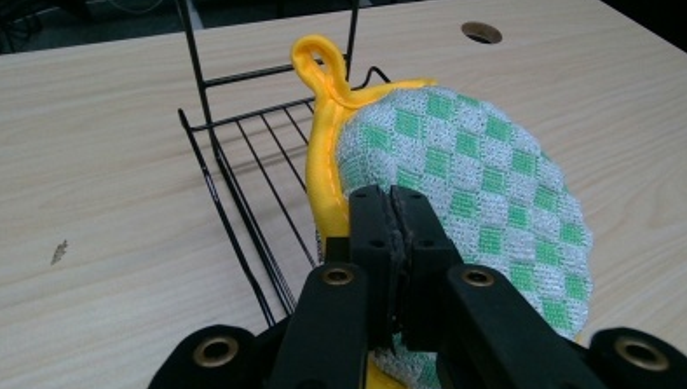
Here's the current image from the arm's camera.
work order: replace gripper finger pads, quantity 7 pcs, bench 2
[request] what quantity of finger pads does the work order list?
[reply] 7 pcs
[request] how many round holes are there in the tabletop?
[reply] there's one round hole in the tabletop.
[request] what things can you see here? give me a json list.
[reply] ["checkered pad with yellow trim", "black wire rack", "wooden tabletop", "black gripper"]
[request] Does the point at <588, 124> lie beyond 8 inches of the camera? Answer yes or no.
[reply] Yes.
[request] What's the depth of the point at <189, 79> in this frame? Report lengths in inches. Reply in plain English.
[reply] Relative to the camera, the point at <189, 79> sits at a depth of 13.3 inches.
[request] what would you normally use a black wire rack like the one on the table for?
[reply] it's normally used for holding or storing things.
